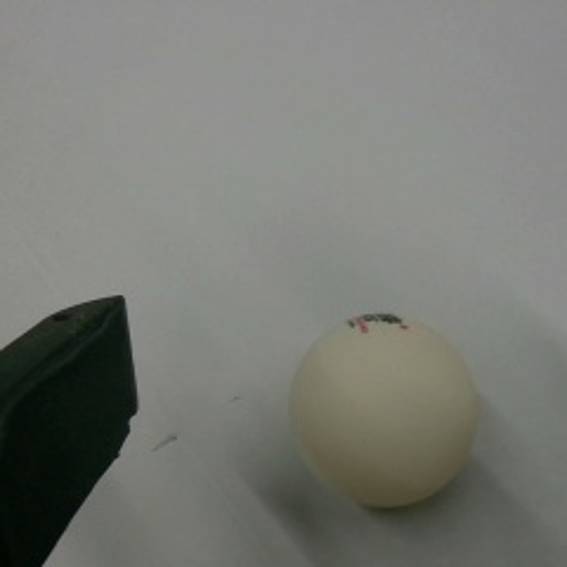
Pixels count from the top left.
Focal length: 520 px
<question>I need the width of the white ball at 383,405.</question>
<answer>approximately 0.036 m</answer>
